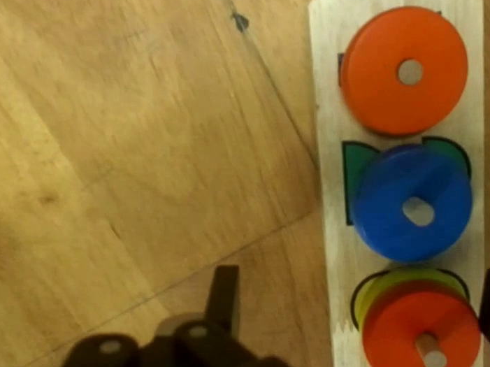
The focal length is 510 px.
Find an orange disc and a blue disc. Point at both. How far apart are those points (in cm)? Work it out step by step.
Orange disc: pixel (407, 34), depth ≈ 14.8 cm
Blue disc: pixel (413, 172), depth ≈ 15.7 cm
Offset in the image plane ≈ 3.9 cm
Depth offset = 15.7 - 14.8 = 0.9 cm
Straight-line distance = sqrt(offset in the image plane^2 + depth offset^2) = sqrt(3.9^2 + 0.9^2) = 4.0 cm
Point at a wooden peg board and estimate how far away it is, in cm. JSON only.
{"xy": [341, 11], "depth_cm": 15.7}
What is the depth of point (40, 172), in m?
0.182
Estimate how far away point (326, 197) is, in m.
0.171
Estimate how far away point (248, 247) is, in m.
0.188
